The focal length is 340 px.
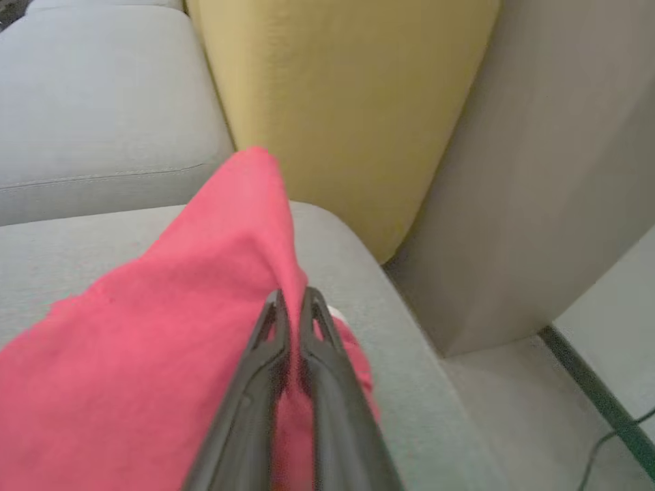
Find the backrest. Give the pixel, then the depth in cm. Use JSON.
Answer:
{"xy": [346, 101], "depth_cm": 41.8}

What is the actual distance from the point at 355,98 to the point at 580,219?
313mm

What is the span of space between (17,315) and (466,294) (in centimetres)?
57.7

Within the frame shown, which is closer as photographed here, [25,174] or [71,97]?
[25,174]

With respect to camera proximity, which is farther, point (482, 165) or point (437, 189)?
point (437, 189)

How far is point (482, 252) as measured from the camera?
52.7 centimetres

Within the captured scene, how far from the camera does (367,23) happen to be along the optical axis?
36.8 cm

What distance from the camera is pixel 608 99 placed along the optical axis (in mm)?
357

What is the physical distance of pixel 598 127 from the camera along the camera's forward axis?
36.8cm

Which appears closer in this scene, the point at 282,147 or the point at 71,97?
the point at 282,147

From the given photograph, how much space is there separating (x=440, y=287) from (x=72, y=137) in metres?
0.644

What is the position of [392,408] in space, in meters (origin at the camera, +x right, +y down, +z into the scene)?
(0.045, 0.112, 0.227)

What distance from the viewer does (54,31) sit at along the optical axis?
853 mm

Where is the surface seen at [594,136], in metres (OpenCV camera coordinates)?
(0.271, -0.111, 0.372)

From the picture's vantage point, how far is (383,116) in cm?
44.1

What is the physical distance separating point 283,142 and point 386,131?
0.134m

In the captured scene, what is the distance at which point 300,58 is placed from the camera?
1.257 ft

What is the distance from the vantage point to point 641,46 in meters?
0.327
